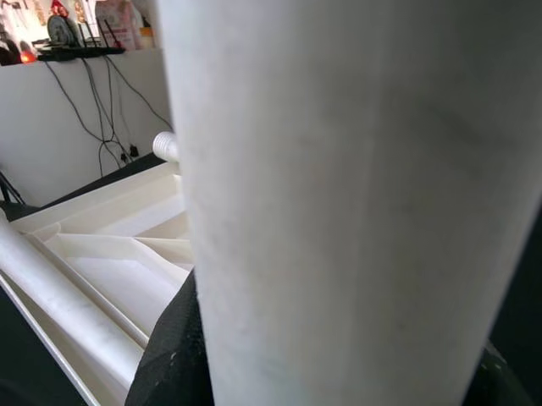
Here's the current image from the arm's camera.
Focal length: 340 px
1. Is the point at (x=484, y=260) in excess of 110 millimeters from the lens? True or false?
false
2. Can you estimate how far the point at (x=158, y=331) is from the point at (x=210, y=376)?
Estimated: 14 millimeters.
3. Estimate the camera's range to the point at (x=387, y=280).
48 millimeters from the camera.
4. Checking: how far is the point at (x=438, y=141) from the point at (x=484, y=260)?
Roughly 25 millimeters.
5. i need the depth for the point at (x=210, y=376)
Close to 65 millimeters.
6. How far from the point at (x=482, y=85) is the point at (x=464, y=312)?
~36 millimeters
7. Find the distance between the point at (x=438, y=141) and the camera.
The camera is 43 millimeters from the point at (x=438, y=141).
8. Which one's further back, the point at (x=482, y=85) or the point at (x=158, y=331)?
The point at (x=158, y=331) sits farther back.
